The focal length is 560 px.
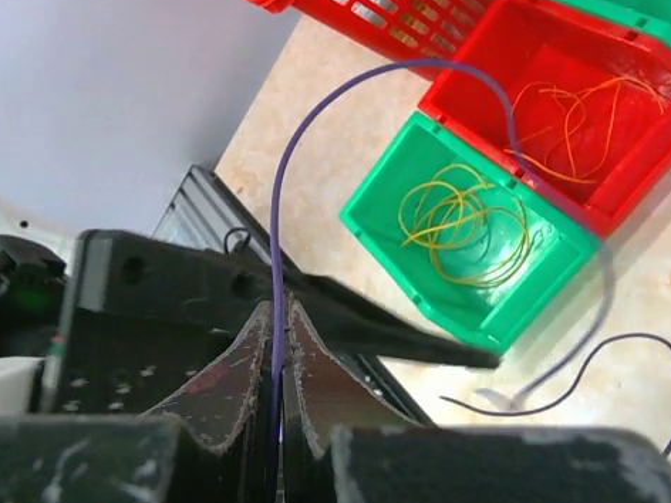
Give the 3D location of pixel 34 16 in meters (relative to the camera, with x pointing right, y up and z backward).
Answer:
(-0.364, 0.285, -0.636)

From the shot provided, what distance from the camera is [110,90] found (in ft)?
2.411

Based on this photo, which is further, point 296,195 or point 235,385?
point 296,195

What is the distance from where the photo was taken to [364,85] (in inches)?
25.73

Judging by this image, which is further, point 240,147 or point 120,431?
point 240,147

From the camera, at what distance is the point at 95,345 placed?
15.4 centimetres

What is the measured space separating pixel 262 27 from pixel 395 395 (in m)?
0.566

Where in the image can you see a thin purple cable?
[333, 97]

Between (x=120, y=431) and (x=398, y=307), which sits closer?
(x=120, y=431)

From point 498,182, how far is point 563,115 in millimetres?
110

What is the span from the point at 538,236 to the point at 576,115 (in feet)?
0.345

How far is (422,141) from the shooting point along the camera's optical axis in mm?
495

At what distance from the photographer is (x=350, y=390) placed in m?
0.087

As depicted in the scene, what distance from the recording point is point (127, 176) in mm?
821

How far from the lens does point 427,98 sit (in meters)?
0.478

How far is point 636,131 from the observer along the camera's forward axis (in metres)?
0.434

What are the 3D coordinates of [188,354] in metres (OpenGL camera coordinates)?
(-0.046, -0.032, -0.174)

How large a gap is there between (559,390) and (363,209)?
0.713 ft
